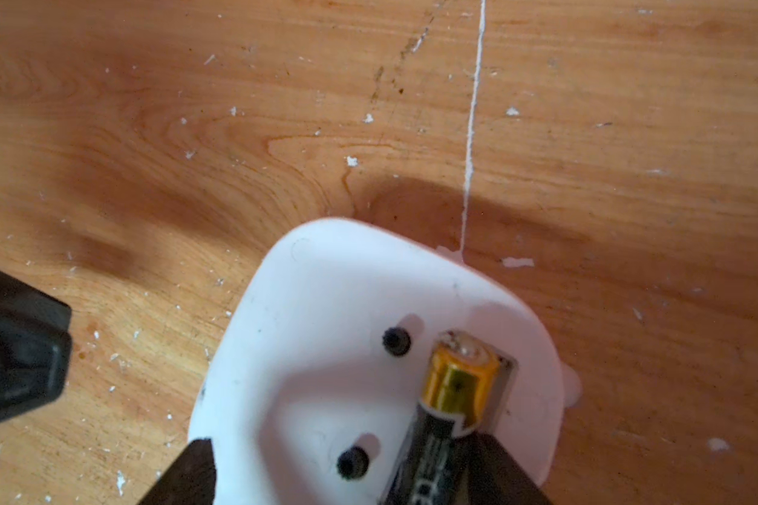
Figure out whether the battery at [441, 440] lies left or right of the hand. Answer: right
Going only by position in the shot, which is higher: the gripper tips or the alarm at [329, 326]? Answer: the alarm at [329, 326]
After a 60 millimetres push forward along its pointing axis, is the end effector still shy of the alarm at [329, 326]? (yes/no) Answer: no
